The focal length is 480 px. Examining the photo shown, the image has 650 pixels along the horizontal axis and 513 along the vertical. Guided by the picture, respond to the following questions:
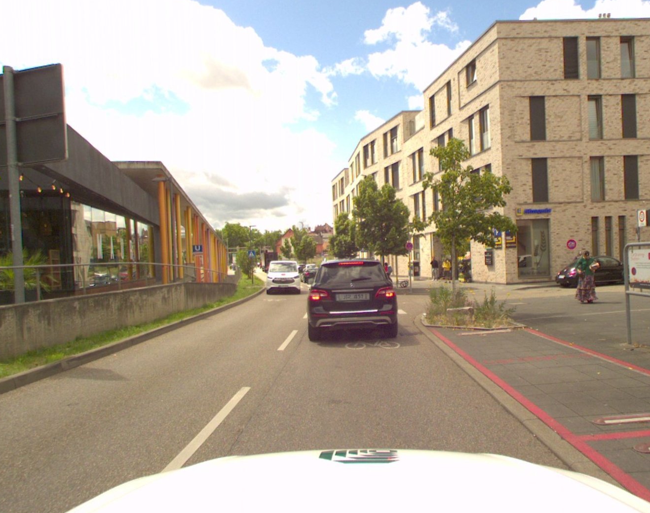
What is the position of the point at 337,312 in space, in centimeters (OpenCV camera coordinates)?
(28, 109, 928)

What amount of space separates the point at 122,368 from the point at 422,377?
4.64m

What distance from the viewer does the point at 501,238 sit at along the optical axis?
26.3 metres

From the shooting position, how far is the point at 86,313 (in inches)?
415

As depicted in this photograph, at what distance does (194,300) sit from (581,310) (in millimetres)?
12222

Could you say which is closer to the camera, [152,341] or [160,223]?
[152,341]

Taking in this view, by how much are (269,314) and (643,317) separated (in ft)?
34.9

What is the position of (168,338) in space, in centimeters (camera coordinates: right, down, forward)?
(-345, 181, 1084)

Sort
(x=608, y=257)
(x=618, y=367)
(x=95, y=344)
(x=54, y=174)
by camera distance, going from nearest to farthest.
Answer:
(x=618, y=367) → (x=95, y=344) → (x=54, y=174) → (x=608, y=257)

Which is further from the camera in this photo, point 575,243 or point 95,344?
point 575,243

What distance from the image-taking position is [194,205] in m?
38.2

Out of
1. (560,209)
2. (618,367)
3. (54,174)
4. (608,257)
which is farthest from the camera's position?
(560,209)

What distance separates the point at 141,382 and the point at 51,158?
526cm

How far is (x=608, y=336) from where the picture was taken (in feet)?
26.9

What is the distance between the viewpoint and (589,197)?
2593 cm

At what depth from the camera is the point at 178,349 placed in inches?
369

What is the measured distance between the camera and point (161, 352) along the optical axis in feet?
29.8

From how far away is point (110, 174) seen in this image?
17.1 metres

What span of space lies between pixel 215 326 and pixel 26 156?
5.70m

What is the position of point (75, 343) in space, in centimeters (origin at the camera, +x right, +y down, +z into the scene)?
(-498, 173, 990)

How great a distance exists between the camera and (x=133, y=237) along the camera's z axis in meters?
26.0

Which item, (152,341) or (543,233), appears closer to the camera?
(152,341)

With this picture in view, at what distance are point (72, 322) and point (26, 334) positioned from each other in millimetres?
1340
